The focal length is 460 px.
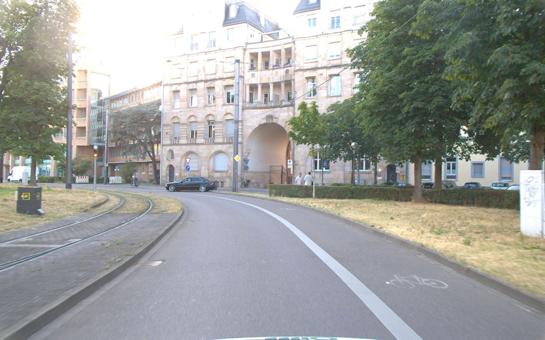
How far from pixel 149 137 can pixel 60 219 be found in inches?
1971

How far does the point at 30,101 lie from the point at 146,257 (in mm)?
27889

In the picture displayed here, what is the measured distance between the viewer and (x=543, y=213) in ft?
33.1

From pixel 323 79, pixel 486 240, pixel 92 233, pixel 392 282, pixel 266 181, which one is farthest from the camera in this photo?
pixel 266 181

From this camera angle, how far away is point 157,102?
7617 centimetres

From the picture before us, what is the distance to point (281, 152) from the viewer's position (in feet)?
216

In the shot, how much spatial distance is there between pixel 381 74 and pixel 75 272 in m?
19.1

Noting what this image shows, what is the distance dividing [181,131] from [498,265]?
189ft

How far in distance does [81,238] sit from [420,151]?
14.8m

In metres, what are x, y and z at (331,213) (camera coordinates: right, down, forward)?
(2.47, 1.98, 20.63)

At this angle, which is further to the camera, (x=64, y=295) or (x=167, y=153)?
(x=167, y=153)

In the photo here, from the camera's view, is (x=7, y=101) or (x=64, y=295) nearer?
(x=64, y=295)

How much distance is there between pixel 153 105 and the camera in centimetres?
7713

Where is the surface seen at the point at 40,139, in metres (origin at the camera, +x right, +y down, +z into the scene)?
(-17.41, -1.92, 33.75)

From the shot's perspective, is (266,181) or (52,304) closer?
(52,304)

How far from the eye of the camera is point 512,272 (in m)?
7.34

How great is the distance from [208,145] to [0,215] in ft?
147

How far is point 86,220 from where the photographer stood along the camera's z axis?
17.9 metres

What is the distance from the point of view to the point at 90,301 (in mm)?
6188

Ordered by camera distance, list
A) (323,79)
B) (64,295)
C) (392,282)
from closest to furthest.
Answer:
(64,295) → (392,282) → (323,79)

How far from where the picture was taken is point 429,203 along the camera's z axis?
2369 cm

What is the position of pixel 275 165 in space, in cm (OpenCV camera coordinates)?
(-16, -27, 6488)

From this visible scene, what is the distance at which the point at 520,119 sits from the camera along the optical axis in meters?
12.2
